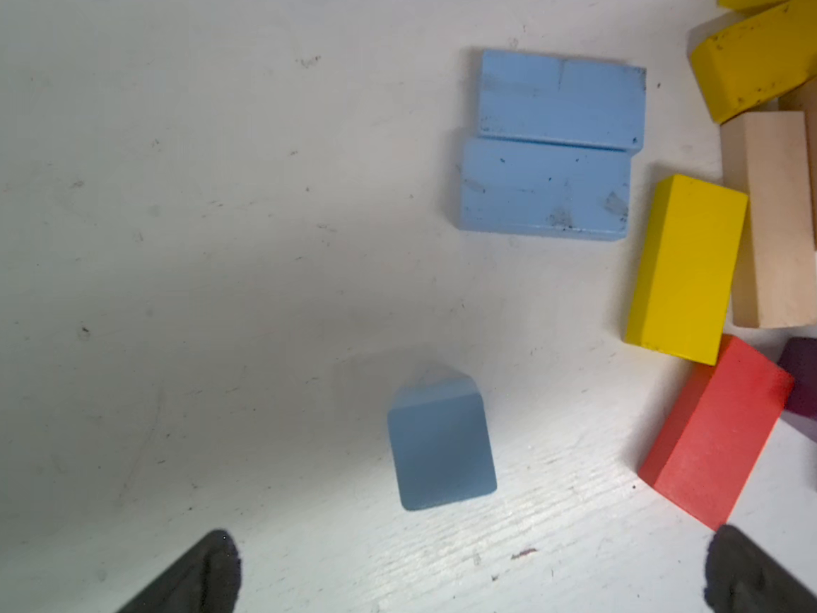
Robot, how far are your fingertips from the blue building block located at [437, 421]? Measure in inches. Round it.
Something like 2 inches.
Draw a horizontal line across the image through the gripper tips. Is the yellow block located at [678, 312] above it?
Yes.
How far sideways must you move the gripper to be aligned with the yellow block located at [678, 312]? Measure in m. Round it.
From here, 0.07 meters right.
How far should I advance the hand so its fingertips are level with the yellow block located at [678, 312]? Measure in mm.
Roughly 85 millimeters ahead of the tips.
